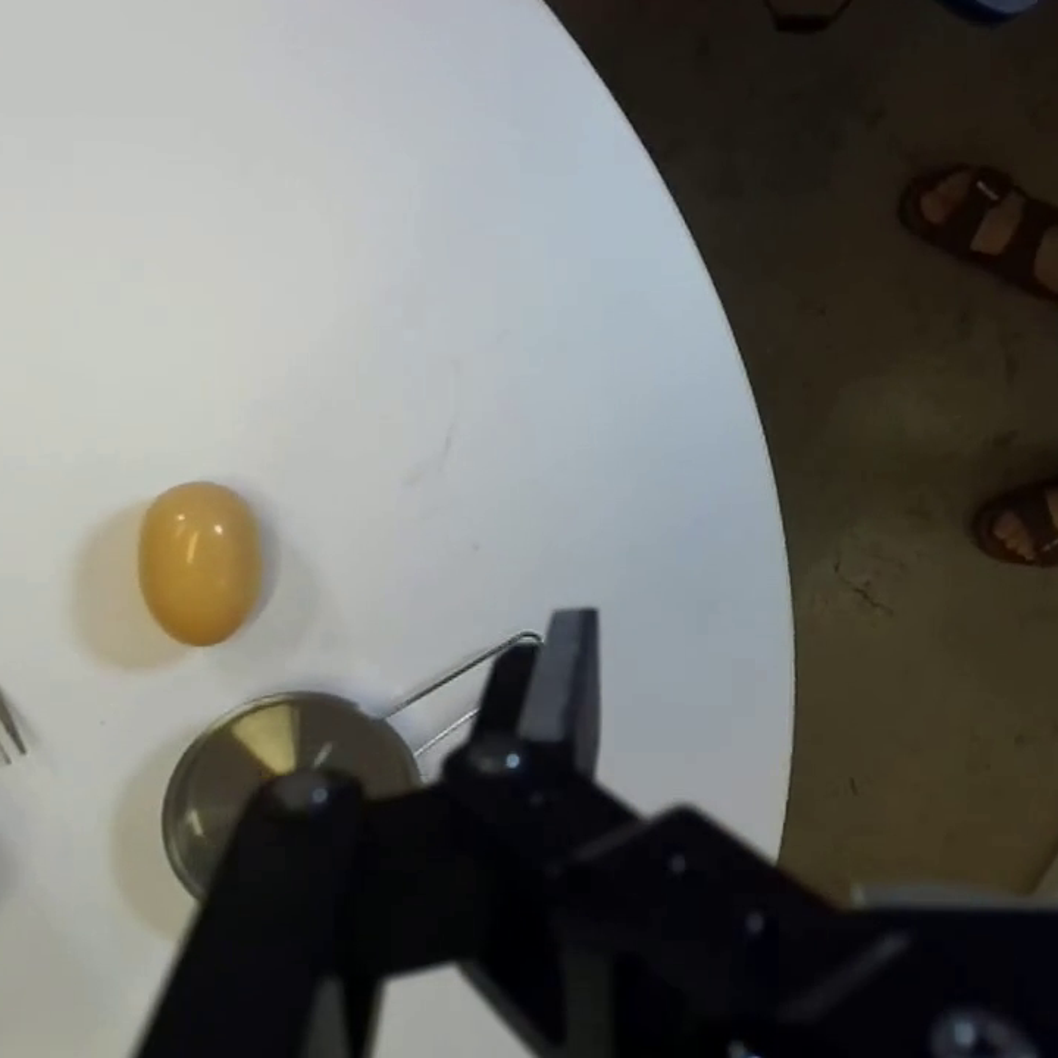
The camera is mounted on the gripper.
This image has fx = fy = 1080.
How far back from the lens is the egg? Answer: about 38.5 centimetres
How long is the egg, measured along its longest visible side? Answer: about 6.0 centimetres
